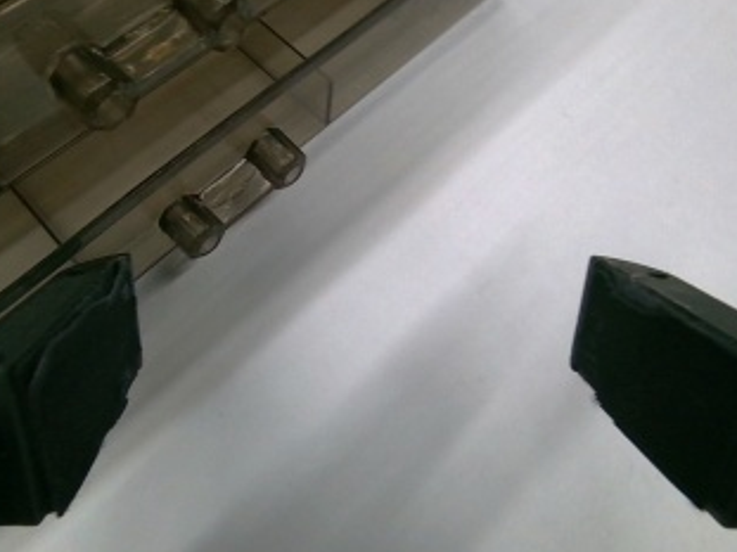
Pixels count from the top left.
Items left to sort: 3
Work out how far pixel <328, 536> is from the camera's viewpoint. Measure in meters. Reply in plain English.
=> The distance between the lens and pixel <328, 536> is 0.11 m.
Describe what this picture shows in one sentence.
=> A gripper's two dark fingers are held apart over a plain white surface, with part of a brownish see-through plastic object with short tube-like pieces at the upper left.
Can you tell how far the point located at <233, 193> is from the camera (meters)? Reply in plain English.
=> The depth at the point located at <233, 193> is 0.12 m.
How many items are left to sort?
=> There are 3 items left to sort.
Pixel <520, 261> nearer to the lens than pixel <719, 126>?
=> Yes.
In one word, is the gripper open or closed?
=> Open
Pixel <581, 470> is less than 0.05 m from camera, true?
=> No.
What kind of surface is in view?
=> A plain white surface
